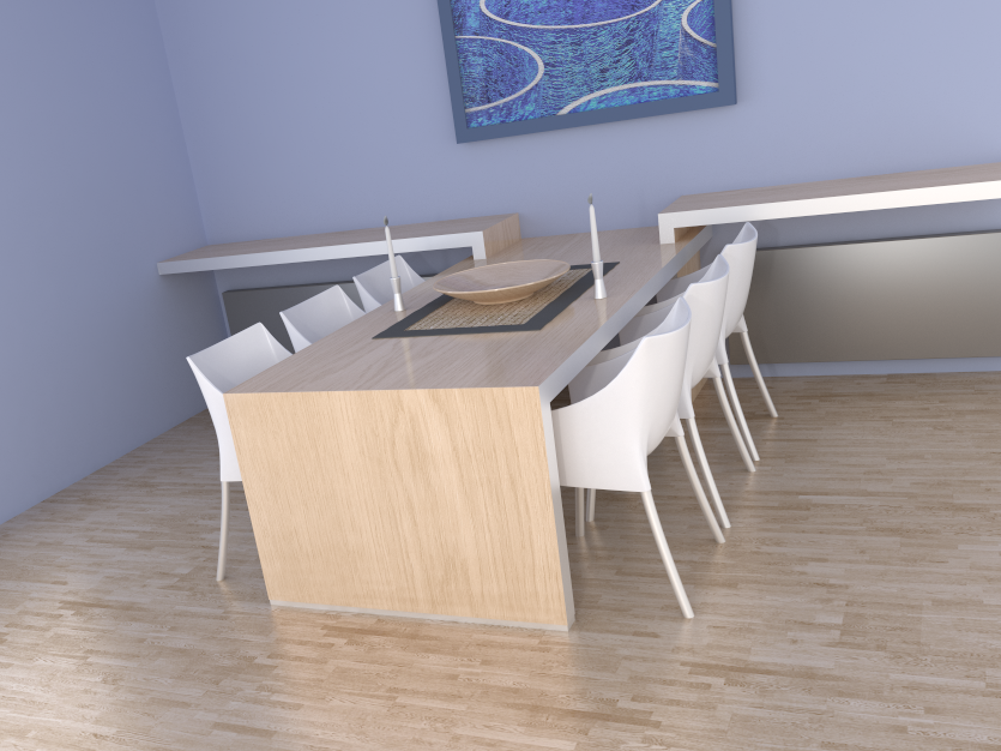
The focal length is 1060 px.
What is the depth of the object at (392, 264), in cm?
388.3
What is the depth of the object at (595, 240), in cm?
352.5
